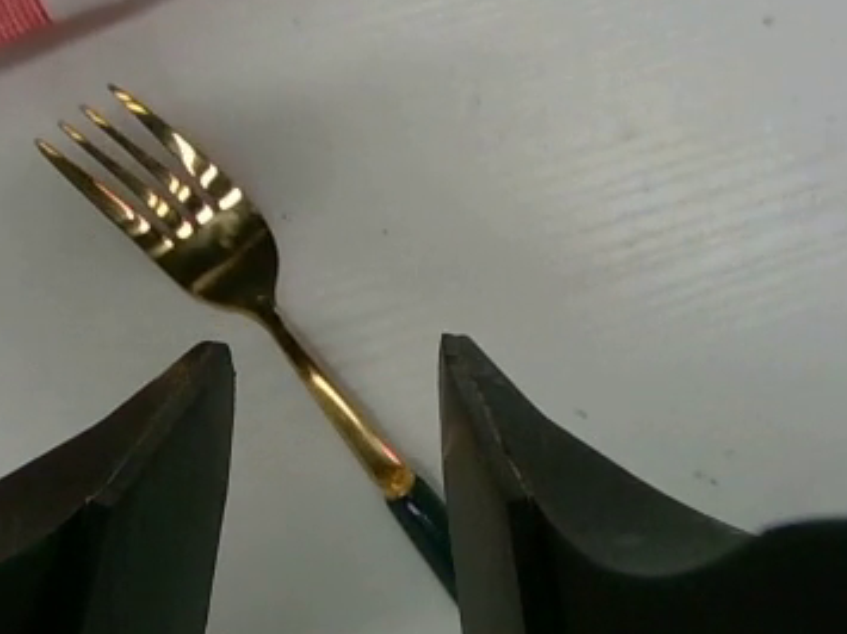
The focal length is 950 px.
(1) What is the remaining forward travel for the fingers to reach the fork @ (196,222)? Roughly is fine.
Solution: The approach-axis offset between the TCP and the fork @ (196,222) is 5 cm.
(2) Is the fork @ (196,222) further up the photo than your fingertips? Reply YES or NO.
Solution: YES.
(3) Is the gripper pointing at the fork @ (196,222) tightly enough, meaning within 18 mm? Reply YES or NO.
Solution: NO
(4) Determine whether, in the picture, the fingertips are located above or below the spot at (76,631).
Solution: The fingertips appear above the spot at (76,631) in the picture.
